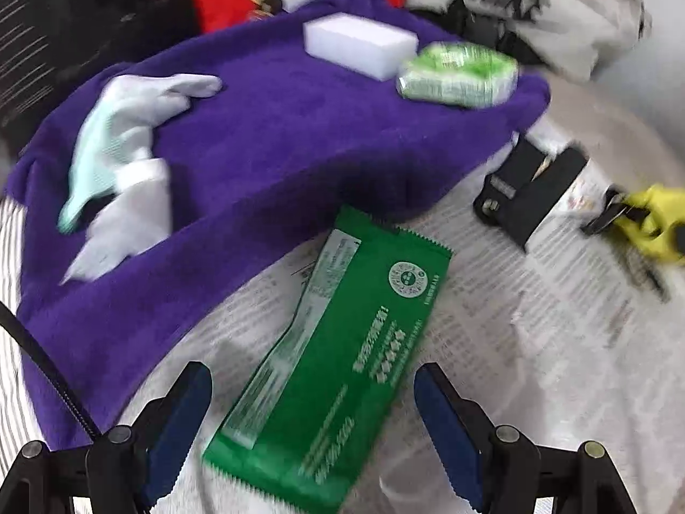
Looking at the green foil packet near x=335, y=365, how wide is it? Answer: 5.0 centimeters.
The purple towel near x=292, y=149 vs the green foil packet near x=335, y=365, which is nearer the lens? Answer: The green foil packet.
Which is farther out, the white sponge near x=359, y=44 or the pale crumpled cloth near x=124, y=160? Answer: The white sponge.
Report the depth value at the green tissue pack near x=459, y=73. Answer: 16.4 centimeters.
